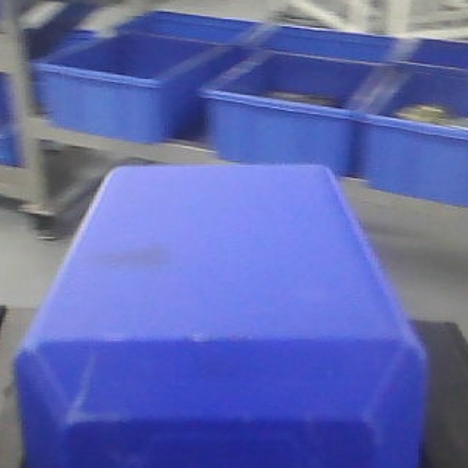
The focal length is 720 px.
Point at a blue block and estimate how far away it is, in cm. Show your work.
Pixel: (221, 364)
Edges: (18, 378), (424, 378)
Apparent size = 424 − 18 = 406 px
Real size ≈ 4.5 cm
Depth = focal length × real size / apparent size = 720 × 4.5 / 406 = 8.0 cm
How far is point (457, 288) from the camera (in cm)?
192.3
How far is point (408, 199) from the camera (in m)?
1.546
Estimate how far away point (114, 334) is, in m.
0.081
